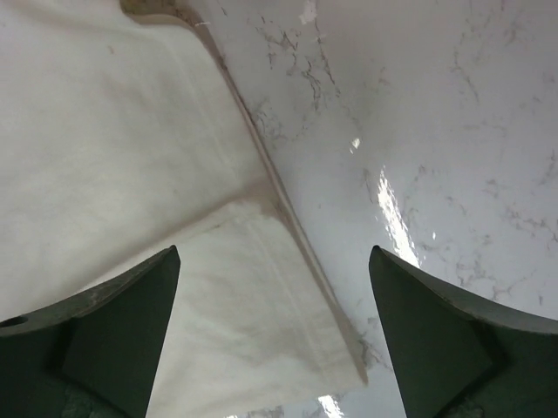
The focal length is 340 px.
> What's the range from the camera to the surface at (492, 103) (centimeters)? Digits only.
17.8
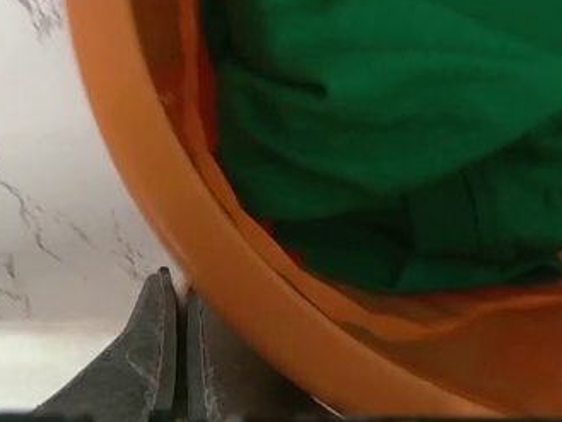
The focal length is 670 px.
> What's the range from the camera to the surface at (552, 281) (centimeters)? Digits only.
22.6
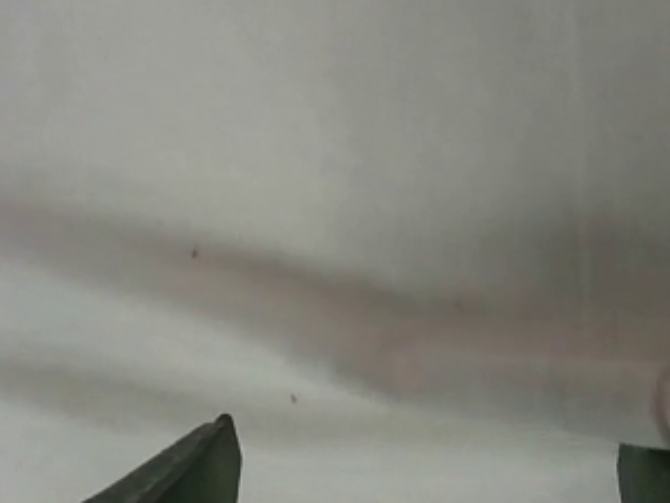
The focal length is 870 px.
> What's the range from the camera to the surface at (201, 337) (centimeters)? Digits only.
22.1
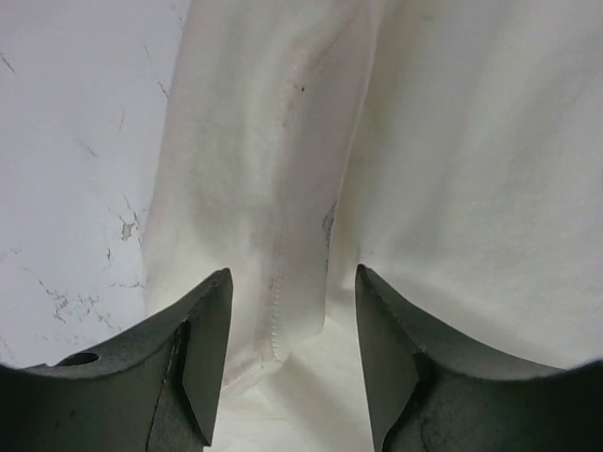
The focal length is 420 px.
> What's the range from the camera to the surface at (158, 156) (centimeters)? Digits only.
17.1
